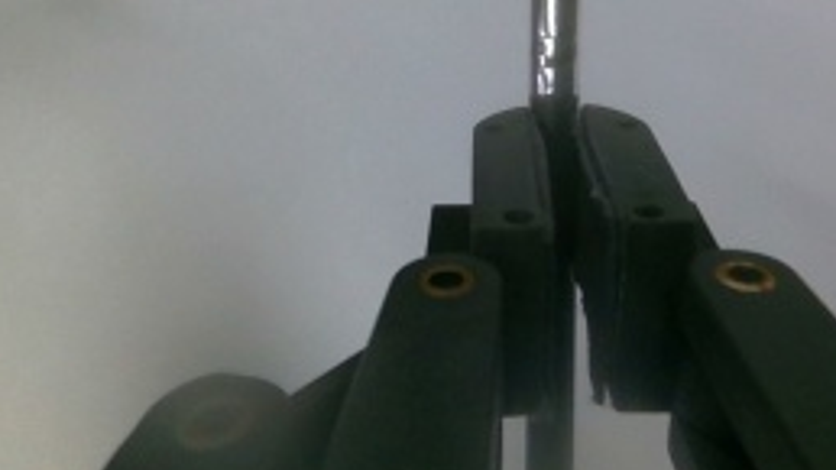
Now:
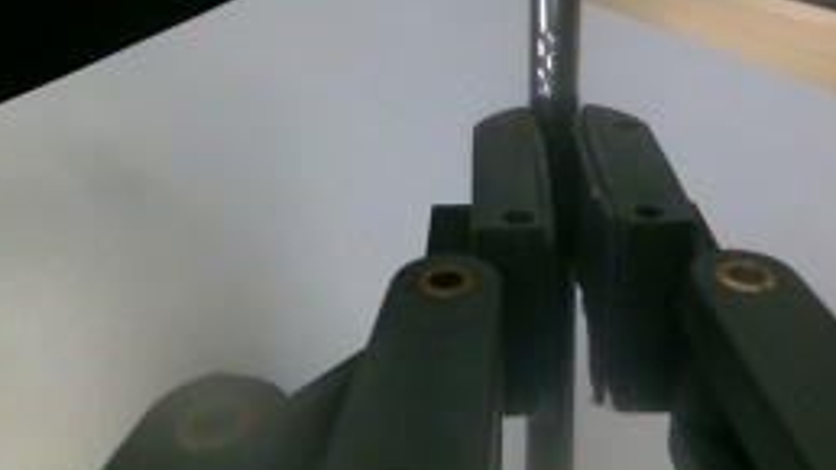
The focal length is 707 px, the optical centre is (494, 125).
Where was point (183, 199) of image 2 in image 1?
[147, 14]
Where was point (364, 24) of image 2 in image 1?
out of view
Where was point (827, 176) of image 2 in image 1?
out of view
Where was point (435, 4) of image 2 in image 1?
out of view
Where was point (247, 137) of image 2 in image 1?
out of view
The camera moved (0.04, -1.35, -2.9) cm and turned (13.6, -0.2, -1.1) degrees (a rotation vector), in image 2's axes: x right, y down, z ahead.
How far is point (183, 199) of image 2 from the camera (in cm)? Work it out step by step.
Same point in image 1: (147, 14)
Lens distortion: small
Without the rotation = (147, 14) rotated by (-13.6, 0.2, 1.1) degrees = (154, 176)
Disparity in x = 154 - 183 = -29 px
Pixels from centre = 154 - 494 = -340 px
Depth = (focal length * move right - pixels from centre * move ahead) / disparity = (707 * 0.04 - (-340) * (-2.9)) / (-29) = (28.28 - 986) / (-29) = -957.72 / (-29) = 33.0 cm
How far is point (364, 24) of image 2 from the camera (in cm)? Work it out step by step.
Same point in image 1: out of view, so can't triangulate
Depth: about 45.1 cm
